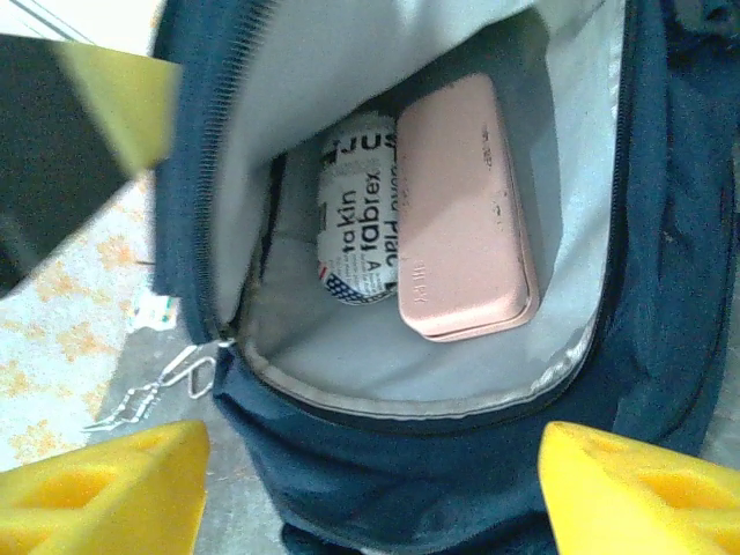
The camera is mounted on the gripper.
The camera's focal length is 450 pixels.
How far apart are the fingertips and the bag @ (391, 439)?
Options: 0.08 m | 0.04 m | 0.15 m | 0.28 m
0.15 m
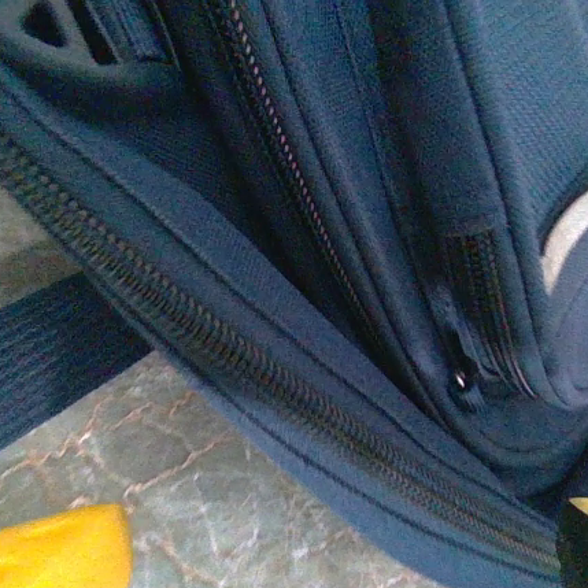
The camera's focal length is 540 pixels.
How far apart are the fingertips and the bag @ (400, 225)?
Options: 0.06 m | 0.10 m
0.06 m
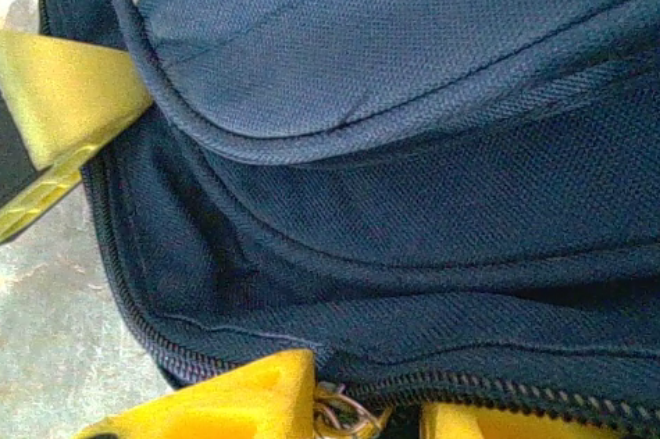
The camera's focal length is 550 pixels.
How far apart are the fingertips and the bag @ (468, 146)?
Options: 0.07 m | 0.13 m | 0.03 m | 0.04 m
0.04 m
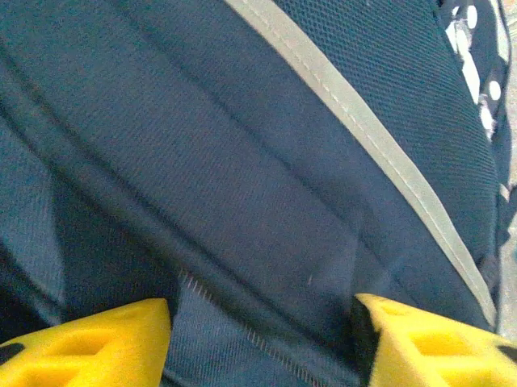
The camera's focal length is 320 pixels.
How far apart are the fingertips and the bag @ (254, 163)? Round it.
0.04 m
